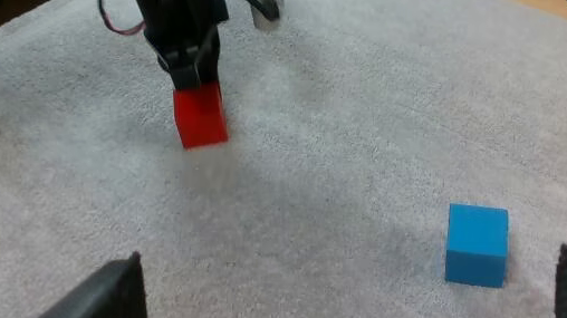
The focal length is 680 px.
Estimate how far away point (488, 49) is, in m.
0.67
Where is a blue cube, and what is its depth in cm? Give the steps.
Location: (477, 243)
Opposite edges: (473, 285), (481, 206)
Size in pixels = √((481 − 473)² + (285 − 206)²) = 79 px
Real size ≈ 5.5 cm
Depth = focal length × real size ÷ size in pixels = 680 × 5.5 ÷ 79 = 47.3 cm
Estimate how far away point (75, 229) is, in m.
0.54
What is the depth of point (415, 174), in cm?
55.9
